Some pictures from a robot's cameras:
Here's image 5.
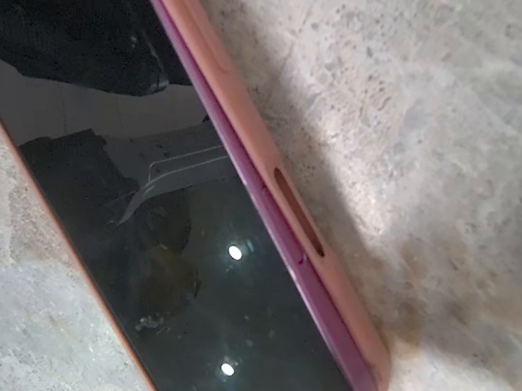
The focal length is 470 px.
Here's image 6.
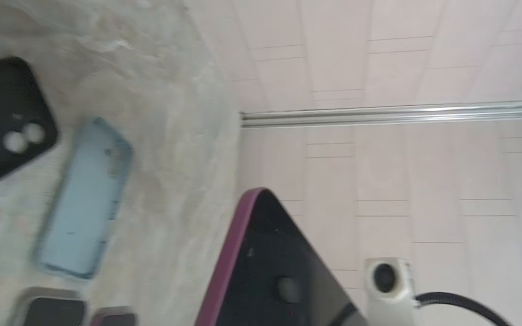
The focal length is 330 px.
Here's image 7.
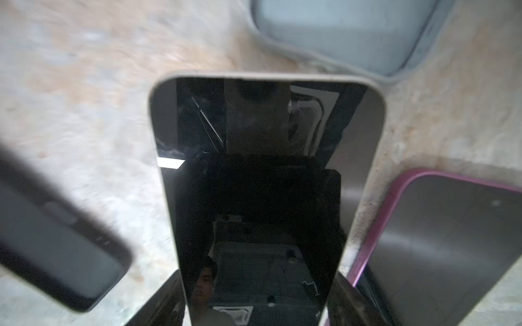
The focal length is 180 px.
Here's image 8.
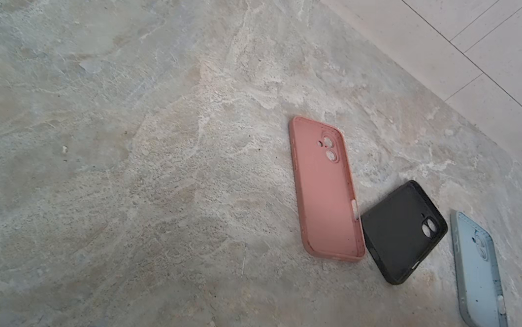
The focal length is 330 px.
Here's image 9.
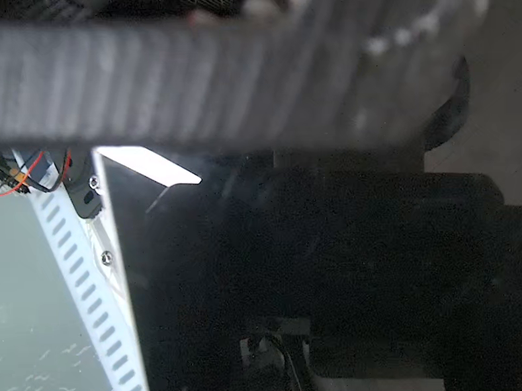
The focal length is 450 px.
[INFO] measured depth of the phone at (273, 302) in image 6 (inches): 6
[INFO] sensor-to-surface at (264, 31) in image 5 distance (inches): 4
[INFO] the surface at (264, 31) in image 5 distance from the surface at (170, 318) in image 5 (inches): 3
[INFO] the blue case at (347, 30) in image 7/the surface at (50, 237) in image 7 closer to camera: blue case at (347, 30) in image 7
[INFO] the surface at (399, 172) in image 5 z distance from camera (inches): 4
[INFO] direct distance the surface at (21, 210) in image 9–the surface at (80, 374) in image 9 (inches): 5
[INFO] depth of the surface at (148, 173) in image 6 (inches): 19
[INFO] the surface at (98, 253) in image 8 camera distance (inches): 8
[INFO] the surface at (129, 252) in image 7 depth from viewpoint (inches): 5
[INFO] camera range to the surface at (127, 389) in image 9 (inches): 13
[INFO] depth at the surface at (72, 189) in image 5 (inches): 5
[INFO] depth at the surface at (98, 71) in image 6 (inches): 15
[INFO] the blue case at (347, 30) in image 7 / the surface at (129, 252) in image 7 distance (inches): 7
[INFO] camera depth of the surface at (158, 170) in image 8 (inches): 10
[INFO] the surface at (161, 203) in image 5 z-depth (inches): 5
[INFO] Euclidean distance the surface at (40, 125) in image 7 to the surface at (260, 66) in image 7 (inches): 5
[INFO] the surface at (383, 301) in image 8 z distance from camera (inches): 13
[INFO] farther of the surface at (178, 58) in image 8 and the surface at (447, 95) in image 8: surface at (447, 95) in image 8
